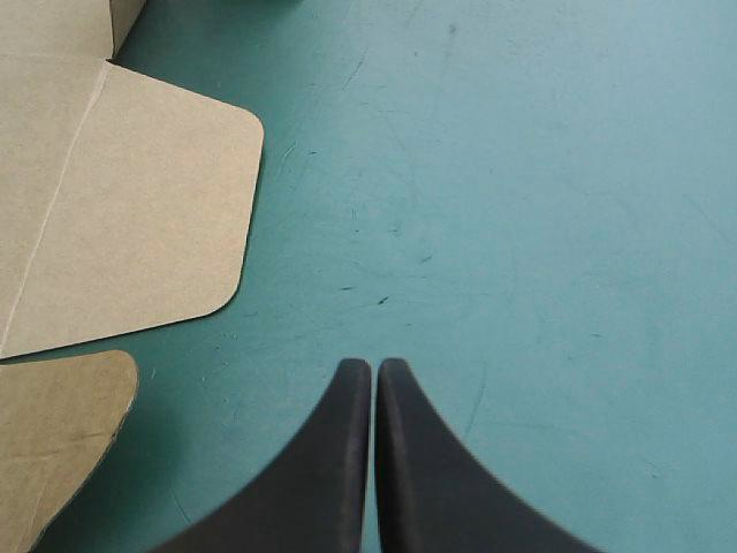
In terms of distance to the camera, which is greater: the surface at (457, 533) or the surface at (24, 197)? the surface at (24, 197)
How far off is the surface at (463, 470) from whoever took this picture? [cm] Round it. ~8 cm
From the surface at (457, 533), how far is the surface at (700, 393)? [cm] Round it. ~24 cm
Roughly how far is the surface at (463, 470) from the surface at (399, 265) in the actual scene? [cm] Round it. ~21 cm
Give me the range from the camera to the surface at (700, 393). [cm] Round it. ~26 cm
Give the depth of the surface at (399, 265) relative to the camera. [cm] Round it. ~29 cm
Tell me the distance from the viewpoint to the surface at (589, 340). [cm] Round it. ~27 cm
